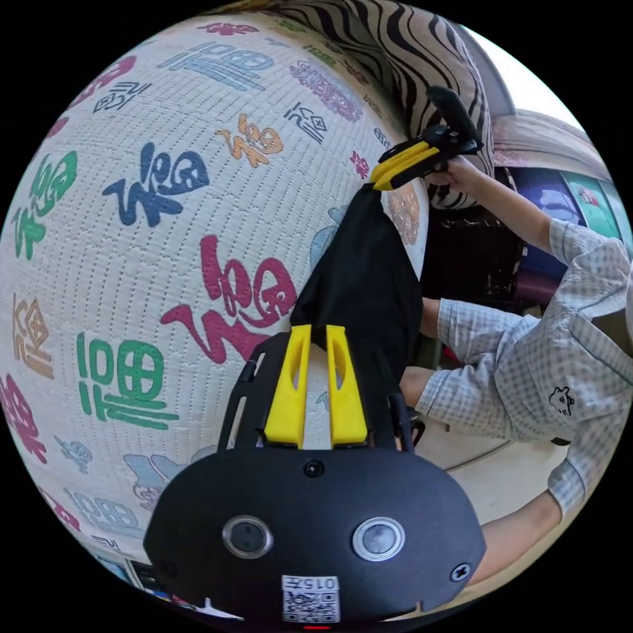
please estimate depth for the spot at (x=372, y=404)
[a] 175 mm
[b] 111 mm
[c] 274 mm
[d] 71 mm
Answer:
[d] 71 mm
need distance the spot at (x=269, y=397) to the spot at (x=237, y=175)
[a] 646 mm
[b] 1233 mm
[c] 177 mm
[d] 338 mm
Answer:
[c] 177 mm
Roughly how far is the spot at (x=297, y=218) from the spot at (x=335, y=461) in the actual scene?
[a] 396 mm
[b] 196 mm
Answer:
[b] 196 mm
